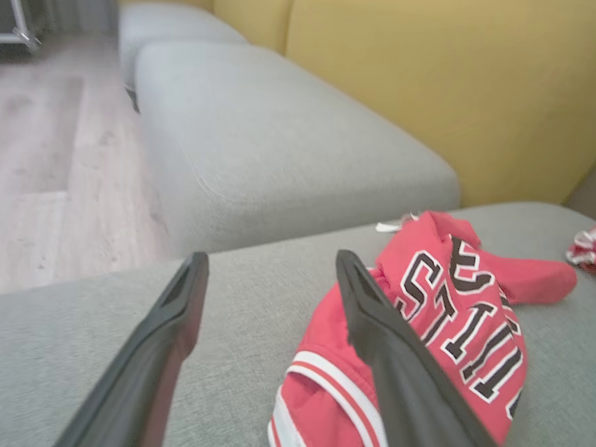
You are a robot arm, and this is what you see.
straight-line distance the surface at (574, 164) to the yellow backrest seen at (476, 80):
0.278 m
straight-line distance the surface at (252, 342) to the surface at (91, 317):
0.126 m
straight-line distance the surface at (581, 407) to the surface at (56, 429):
0.373 m
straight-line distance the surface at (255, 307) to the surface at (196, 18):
1.930 m
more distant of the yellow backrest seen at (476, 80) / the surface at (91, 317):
The yellow backrest seen at (476, 80)
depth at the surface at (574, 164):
0.727 m
